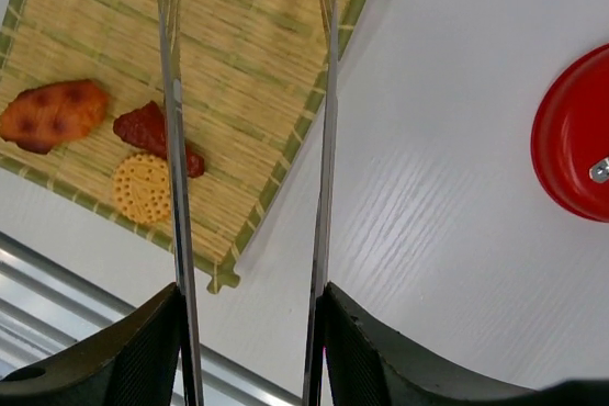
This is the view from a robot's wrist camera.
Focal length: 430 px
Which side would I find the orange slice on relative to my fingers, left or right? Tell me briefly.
Left!
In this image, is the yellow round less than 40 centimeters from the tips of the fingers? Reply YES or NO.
YES
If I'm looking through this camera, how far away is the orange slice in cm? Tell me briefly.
27.2 centimeters from the camera.
